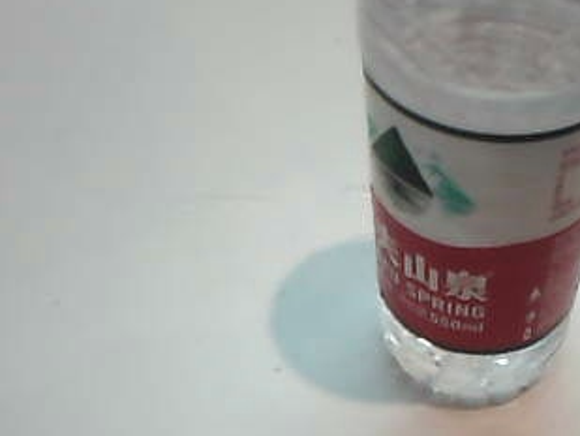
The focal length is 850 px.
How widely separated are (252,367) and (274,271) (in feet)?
0.133

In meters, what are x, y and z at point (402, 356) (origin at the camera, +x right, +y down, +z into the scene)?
(0.036, 0.044, 0.269)

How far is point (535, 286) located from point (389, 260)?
0.135ft

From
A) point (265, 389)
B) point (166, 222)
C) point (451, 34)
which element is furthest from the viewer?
point (166, 222)

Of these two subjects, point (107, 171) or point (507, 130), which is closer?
point (507, 130)

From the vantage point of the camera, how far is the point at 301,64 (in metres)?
0.390

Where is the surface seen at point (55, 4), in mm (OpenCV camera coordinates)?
(-108, -99, 433)

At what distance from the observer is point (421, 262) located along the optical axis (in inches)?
8.66

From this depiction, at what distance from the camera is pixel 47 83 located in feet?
1.306

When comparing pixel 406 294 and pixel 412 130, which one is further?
pixel 406 294

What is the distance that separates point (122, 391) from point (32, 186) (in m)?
0.105

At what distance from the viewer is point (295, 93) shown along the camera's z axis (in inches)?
14.89

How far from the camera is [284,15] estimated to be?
16.23 inches

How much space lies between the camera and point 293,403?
28.3cm

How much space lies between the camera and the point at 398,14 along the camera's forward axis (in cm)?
17.2

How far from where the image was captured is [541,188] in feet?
0.621

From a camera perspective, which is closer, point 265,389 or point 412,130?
point 412,130

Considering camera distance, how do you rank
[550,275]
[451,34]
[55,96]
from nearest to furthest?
[451,34]
[550,275]
[55,96]

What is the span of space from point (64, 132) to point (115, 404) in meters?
0.134

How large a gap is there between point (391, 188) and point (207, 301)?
0.124m

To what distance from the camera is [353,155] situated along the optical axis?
35.2 centimetres

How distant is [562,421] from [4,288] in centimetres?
20.4

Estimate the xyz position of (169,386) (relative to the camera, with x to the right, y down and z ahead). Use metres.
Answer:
(-0.040, 0.057, 0.293)
